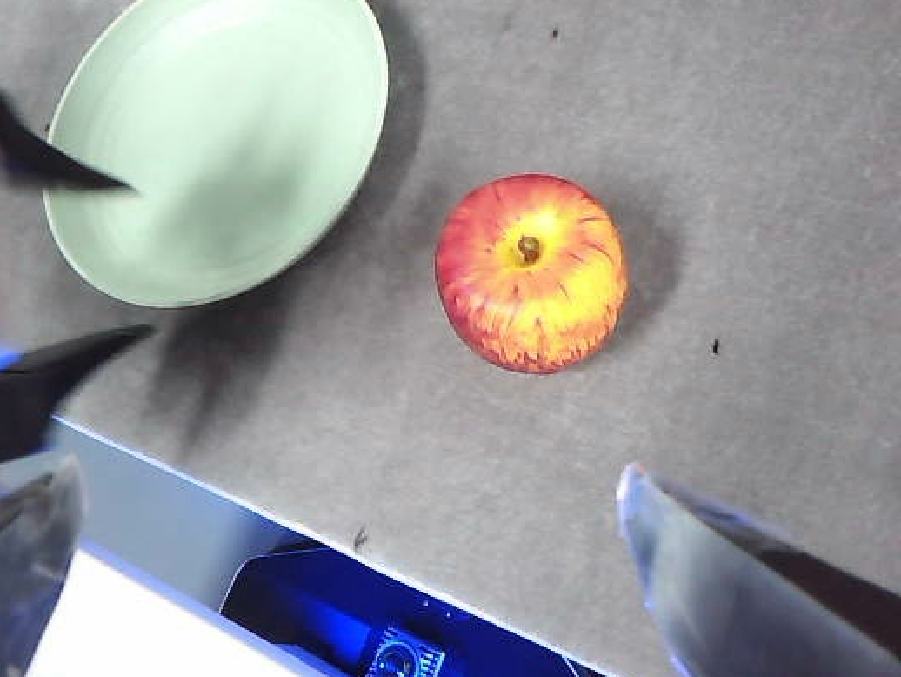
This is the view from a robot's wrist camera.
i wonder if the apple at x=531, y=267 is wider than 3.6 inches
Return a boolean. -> false
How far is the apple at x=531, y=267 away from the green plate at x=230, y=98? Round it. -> about 9 inches
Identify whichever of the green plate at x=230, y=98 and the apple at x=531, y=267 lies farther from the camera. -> the green plate
